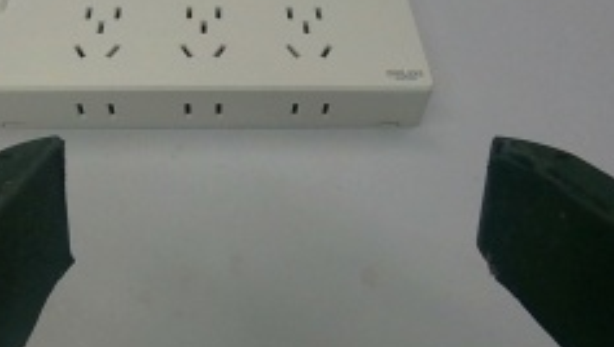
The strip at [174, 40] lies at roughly 22.7 centimeters from the camera.
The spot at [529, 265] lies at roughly 9.1 centimeters from the camera.
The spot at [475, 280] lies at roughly 21.5 centimeters from the camera.
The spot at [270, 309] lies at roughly 19.8 centimeters from the camera.
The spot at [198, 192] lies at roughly 21.8 centimeters from the camera.
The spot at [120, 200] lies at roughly 21.2 centimeters from the camera.
